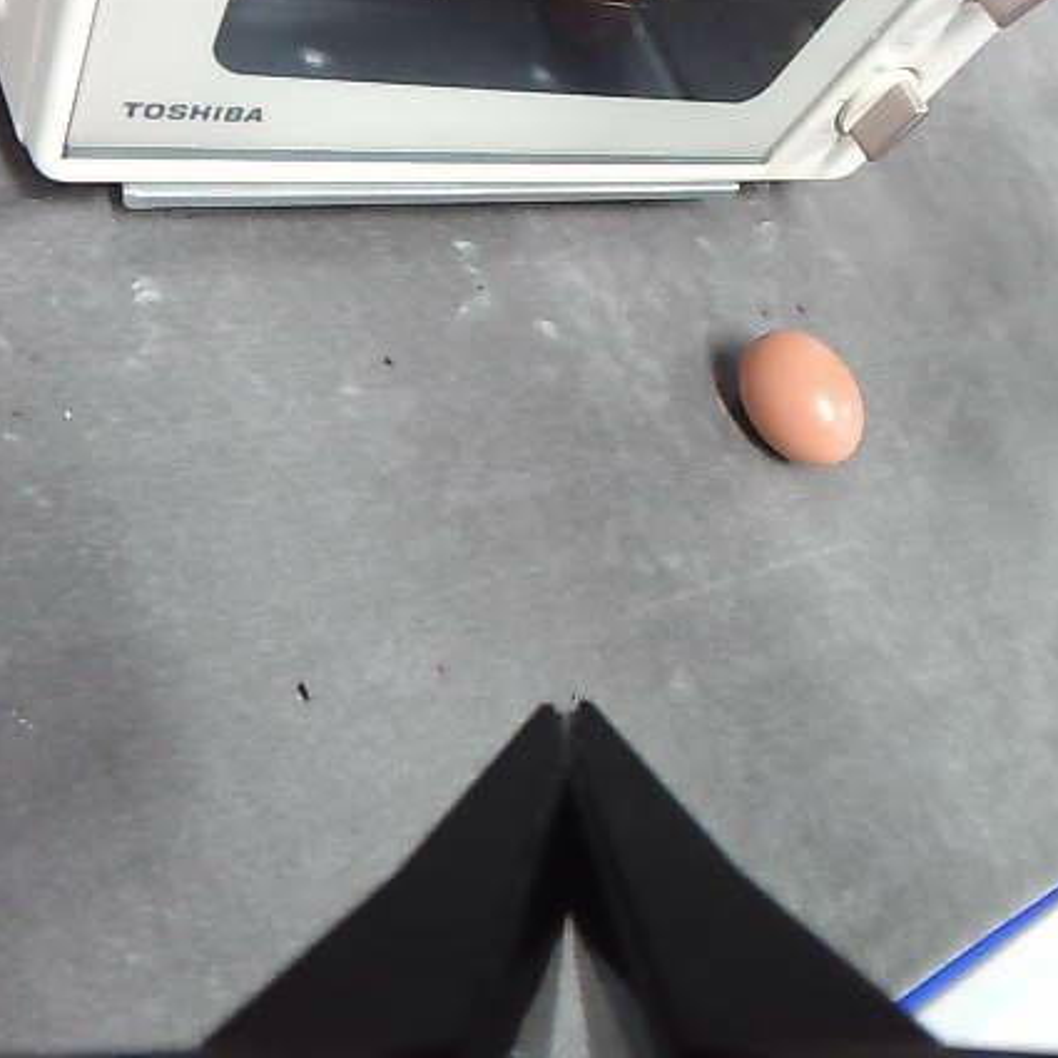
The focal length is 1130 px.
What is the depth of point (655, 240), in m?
0.49
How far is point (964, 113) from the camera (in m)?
0.70
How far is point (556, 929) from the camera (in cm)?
10.6
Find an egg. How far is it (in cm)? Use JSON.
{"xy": [800, 392], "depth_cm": 45.0}
